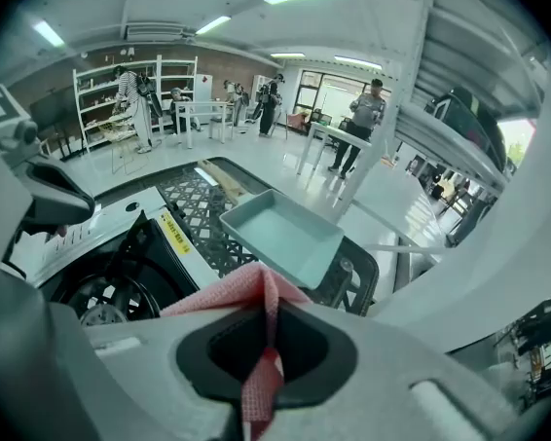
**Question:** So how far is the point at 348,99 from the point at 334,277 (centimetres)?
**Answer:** That's roughly 564 centimetres.

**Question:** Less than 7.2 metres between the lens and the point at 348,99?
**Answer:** yes

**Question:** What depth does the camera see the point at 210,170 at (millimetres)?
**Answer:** It's about 328 millimetres away.

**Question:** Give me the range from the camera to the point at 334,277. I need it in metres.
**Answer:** Roughly 0.25 metres from the viewpoint.

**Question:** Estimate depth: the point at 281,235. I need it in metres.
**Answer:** Estimated at 0.30 metres.

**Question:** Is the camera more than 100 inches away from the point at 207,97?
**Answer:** yes

